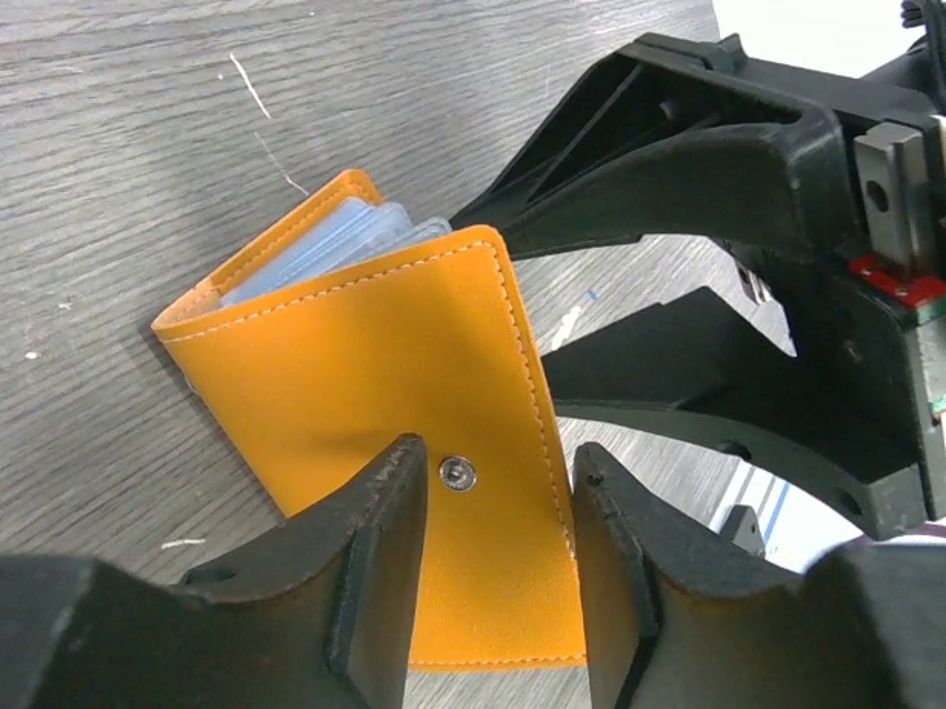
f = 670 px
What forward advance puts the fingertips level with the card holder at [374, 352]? about 0.4 inches
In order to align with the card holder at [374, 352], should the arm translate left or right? left
